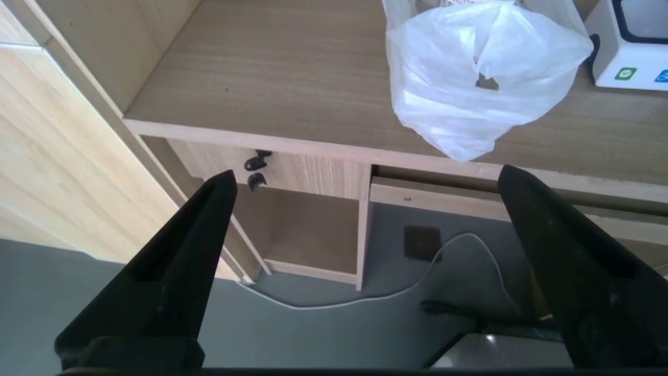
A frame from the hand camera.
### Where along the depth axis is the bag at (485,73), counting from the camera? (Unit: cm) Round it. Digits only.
26

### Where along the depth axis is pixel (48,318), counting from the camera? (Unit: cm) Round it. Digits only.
100

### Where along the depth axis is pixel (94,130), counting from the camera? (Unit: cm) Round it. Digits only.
42

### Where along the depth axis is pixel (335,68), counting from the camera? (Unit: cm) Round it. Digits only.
45

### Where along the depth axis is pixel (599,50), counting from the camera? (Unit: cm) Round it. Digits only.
41

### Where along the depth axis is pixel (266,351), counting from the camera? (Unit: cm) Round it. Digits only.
89

